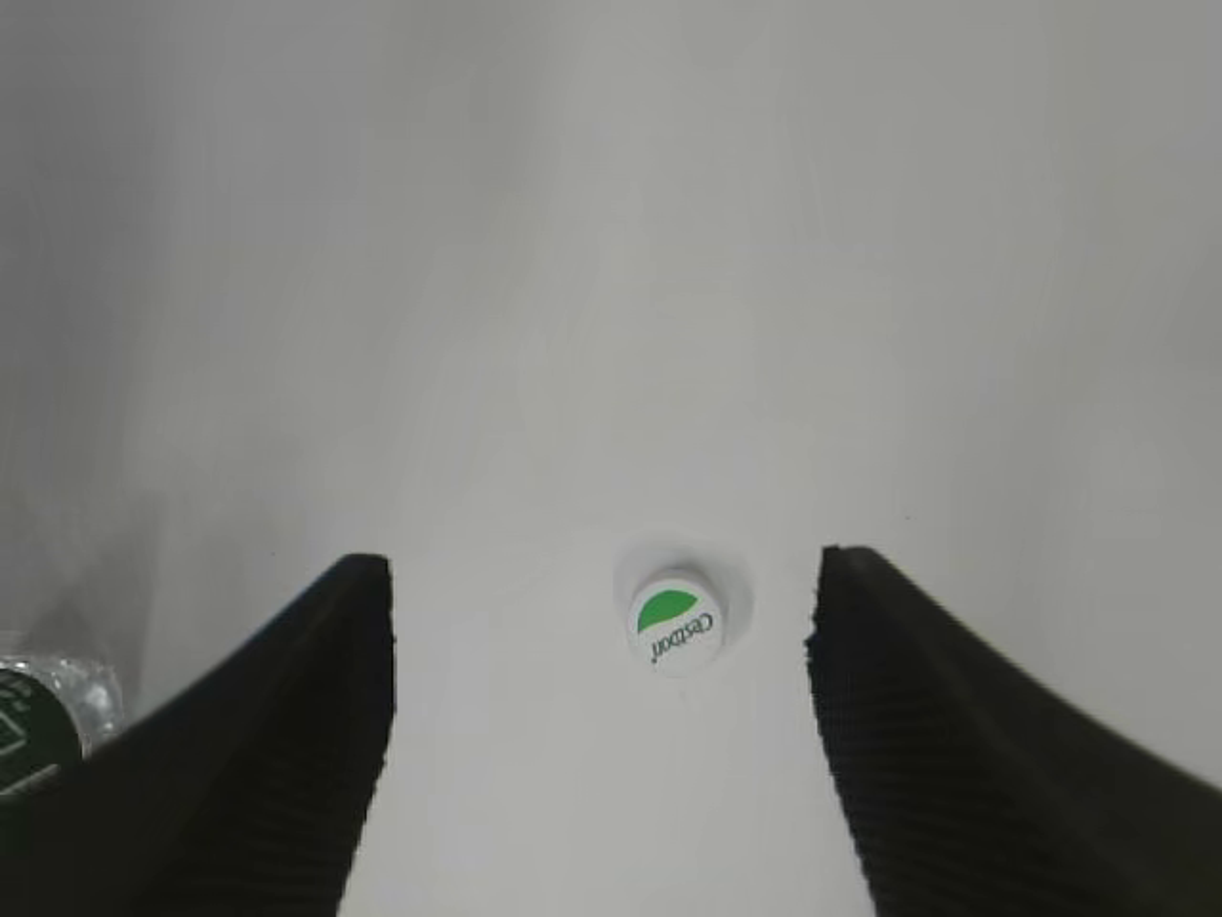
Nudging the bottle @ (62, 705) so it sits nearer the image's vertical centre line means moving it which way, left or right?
right
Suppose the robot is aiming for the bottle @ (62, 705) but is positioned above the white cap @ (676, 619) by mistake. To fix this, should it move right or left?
left
